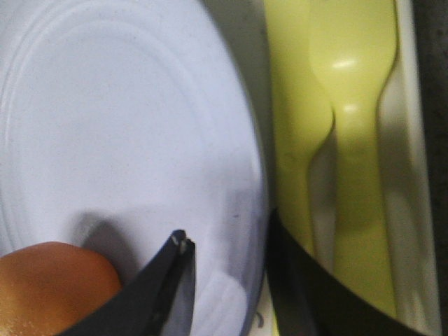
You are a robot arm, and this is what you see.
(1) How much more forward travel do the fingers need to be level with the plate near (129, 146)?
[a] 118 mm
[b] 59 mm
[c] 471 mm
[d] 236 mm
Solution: [b]
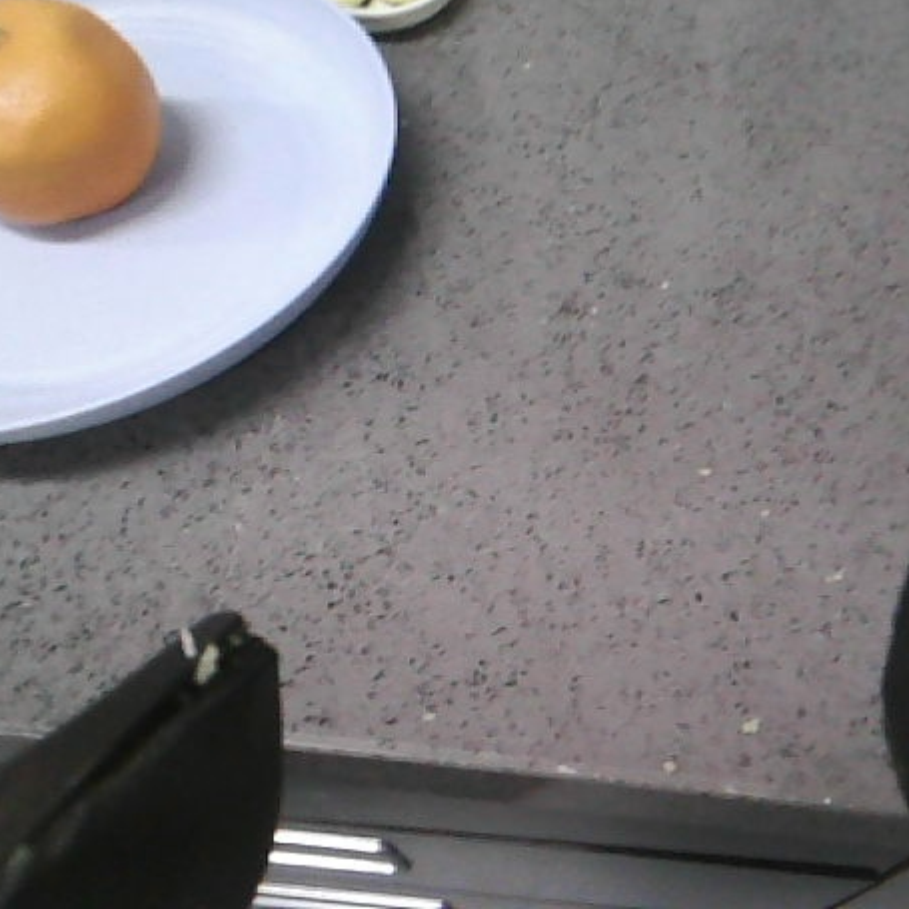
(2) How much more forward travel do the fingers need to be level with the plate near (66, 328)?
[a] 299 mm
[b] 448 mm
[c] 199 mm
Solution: [c]
